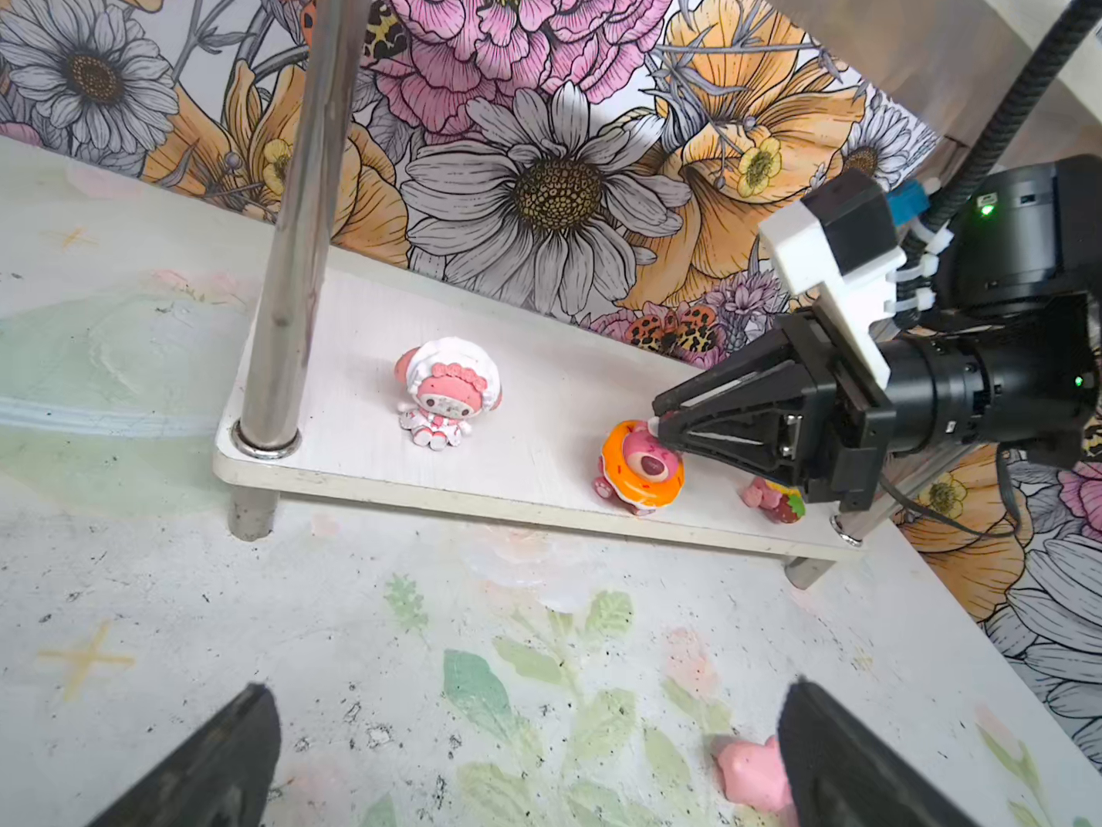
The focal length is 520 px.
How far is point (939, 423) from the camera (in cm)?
25.9
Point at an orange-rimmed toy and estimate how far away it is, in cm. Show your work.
Pixel: (642, 472)
Edge pixels: (602, 448), (680, 489)
Size in pixels = √((680 - 602)² + (489 - 448)²) = 88 px
Real size ≈ 5.4 cm
Distance from the camera = focal length · real size / size in pixels = 520 · 5.4 / 88 = 31.9 cm
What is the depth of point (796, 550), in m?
0.414
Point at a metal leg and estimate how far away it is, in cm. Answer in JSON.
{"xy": [251, 504], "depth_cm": 26.8}
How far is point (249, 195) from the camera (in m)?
0.552
